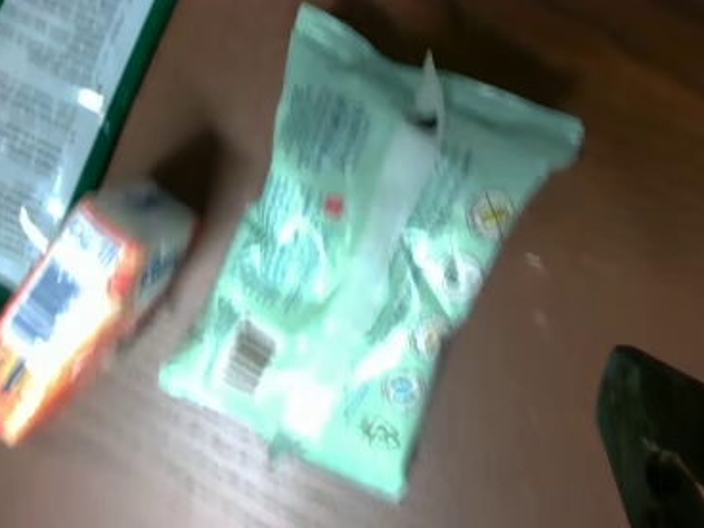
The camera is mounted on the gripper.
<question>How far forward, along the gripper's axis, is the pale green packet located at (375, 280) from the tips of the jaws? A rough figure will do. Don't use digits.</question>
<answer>seventy-five millimetres</answer>
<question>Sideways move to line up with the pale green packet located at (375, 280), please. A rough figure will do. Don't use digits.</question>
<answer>right twenty-eight millimetres</answer>
